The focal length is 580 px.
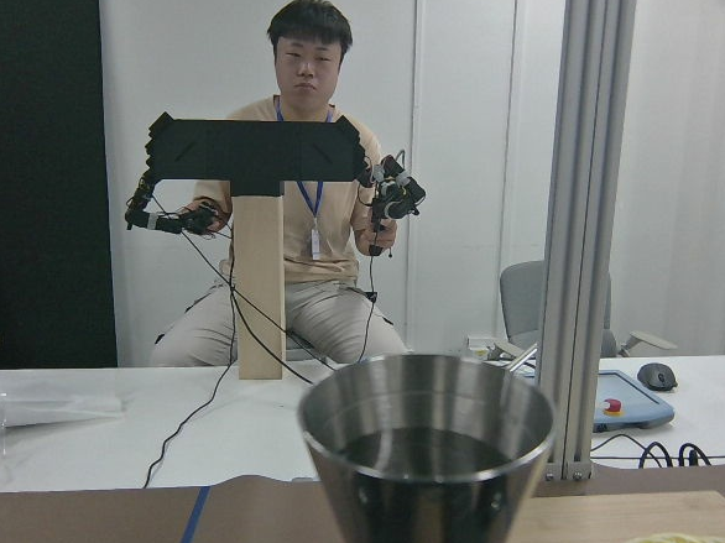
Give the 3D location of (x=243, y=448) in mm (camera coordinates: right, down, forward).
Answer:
(-196, 291, 943)

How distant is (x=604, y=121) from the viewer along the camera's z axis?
1.880 feet

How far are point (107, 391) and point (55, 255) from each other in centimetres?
143.9

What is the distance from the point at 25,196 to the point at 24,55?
1.737ft

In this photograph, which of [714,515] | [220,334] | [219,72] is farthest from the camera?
[219,72]

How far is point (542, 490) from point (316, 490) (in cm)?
24.4

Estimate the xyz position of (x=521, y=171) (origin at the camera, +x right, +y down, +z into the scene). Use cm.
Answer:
(70.8, -44.6, 256.2)

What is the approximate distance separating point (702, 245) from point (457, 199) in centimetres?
109.9

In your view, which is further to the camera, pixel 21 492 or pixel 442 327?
pixel 442 327

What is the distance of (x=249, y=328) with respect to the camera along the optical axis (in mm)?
1200

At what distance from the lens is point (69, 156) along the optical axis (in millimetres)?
2273

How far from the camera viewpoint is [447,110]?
8.169ft

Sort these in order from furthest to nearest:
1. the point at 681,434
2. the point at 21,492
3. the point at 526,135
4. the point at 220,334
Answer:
the point at 526,135 → the point at 220,334 → the point at 681,434 → the point at 21,492

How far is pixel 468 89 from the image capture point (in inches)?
97.71

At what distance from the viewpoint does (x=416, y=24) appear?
241.4cm

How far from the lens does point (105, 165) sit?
230.5cm

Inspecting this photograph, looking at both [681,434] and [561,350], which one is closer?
[561,350]

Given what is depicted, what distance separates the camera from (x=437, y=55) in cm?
244.5

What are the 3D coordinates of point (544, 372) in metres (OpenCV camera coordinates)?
(0.197, 0.110, 0.617)

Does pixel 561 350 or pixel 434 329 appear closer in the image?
pixel 561 350

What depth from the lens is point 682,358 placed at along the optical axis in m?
1.399

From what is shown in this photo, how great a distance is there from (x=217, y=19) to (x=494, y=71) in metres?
1.168

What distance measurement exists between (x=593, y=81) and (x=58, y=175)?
222.8 centimetres
